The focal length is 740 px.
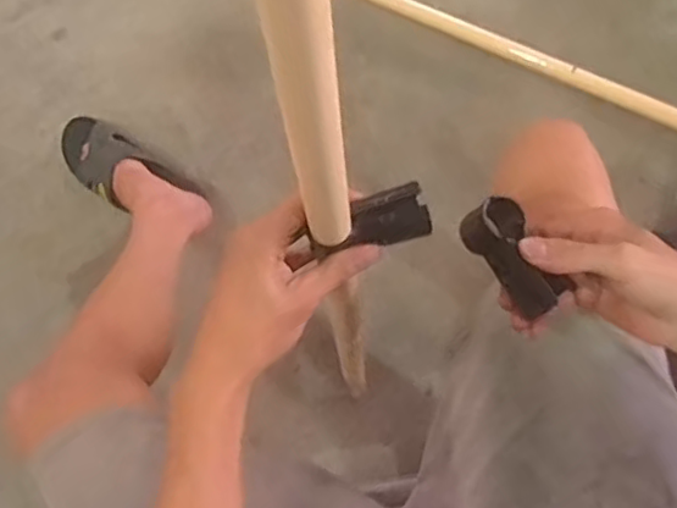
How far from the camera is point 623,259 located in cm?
45.4

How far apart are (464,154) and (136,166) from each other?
500 millimetres

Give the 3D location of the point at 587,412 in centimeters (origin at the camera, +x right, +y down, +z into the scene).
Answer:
(17.7, 11.0, 53.0)

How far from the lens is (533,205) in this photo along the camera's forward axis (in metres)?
0.57

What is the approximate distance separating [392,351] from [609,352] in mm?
558

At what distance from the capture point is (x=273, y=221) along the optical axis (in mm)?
457

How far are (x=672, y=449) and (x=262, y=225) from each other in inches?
12.86

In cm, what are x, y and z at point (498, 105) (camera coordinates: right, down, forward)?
(25.1, -23.4, 112.9)

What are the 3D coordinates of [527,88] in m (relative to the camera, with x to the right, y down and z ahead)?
(0.293, -0.257, 1.109)

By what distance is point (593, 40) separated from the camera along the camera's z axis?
1.19 meters

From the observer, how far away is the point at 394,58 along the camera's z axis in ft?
3.75

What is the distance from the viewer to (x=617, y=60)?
1176mm

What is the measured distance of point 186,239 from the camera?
991mm

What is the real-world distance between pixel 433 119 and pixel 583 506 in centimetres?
74.5

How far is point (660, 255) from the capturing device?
461mm

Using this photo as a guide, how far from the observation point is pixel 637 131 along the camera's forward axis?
107.2 cm

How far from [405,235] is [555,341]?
14.9 centimetres
